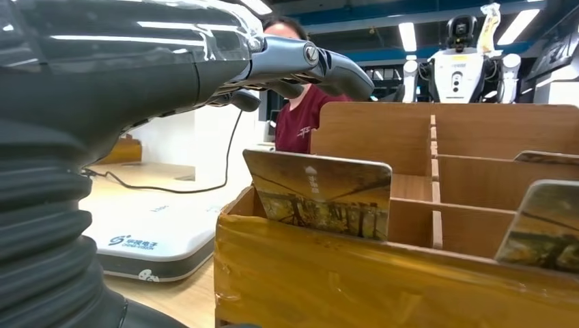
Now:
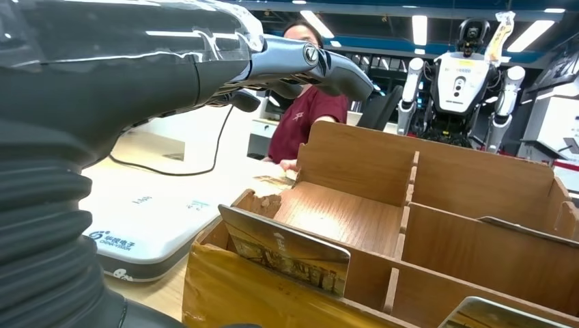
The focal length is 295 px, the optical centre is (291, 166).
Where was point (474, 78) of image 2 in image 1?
[470, 72]
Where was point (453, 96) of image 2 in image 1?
[453, 91]
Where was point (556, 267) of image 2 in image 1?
out of view
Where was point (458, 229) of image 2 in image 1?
[493, 173]
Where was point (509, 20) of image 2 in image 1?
[495, 12]
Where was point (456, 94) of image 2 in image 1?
[455, 89]
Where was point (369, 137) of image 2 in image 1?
[379, 109]
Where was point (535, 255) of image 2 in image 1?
out of view
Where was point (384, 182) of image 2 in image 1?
[403, 153]
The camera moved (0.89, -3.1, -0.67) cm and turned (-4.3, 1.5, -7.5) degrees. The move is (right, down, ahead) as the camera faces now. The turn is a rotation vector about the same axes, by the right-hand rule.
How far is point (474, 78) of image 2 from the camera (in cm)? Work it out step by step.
In image 1: (470, 72)
Lens distortion: small
With the camera's turn undone = (470, 72) rotated by (4.3, -1.5, 7.5) degrees = (476, 73)
Disparity in y = 73 - 78 = -5 px, too small to triangulate
Depth by eye: about 185.7 cm
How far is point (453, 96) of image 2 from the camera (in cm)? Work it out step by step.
In image 1: (453, 91)
Lens distortion: small
With the camera's turn undone = (453, 91) rotated by (4.3, -1.5, 7.5) degrees = (456, 90)
Disparity in y = 90 - 96 = -6 px, too small to triangulate
Depth by eye: about 191.5 cm
